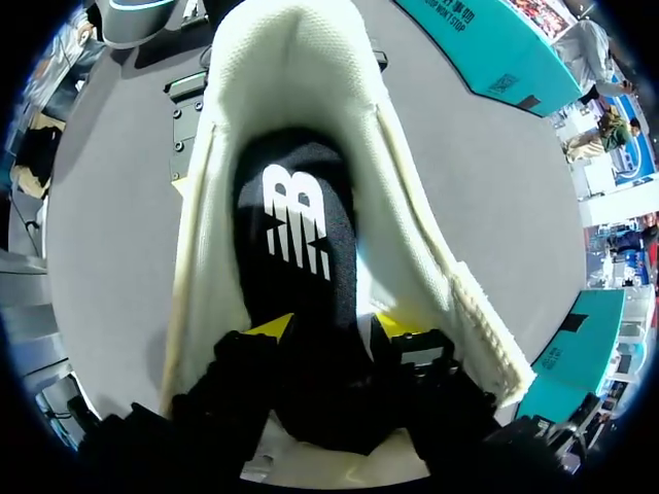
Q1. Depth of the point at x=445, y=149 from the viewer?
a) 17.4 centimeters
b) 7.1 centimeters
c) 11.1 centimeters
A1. a)

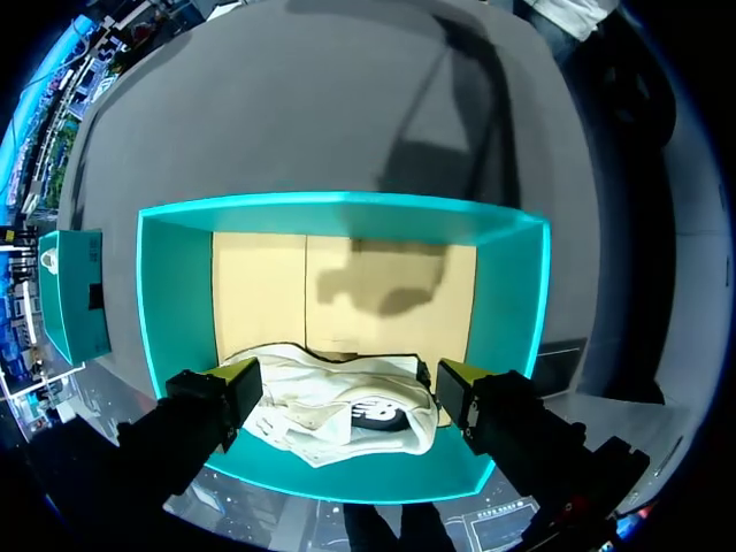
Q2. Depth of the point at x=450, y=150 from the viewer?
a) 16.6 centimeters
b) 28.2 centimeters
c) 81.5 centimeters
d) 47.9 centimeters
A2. b)

